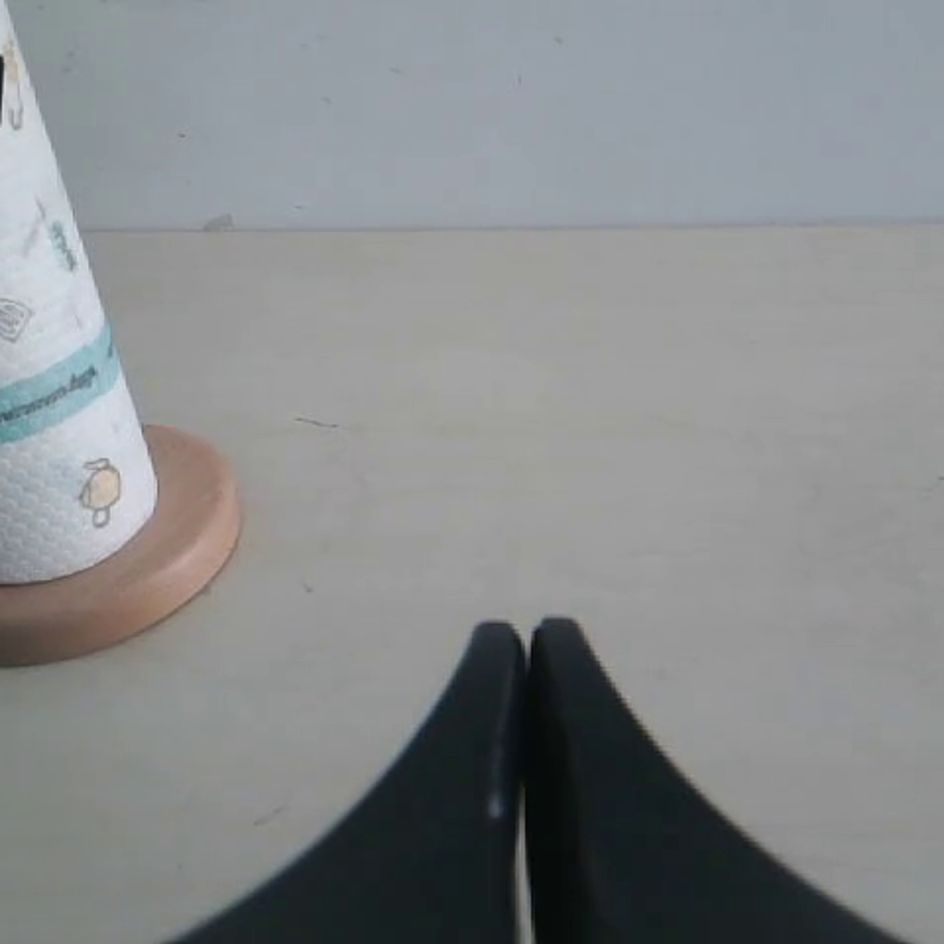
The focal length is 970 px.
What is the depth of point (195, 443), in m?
0.435
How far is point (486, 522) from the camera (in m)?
0.419
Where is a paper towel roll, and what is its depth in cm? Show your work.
Pixel: (32, 482)
Opposite edges: (32, 89), (32, 581)
Span in pixels = 581 − 89 = 492 px
Real span ≈ 17.3 cm
Distance = focal length × real span / span in pixels = 970 × 17.3 / 492 = 34.1 cm
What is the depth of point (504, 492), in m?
0.437
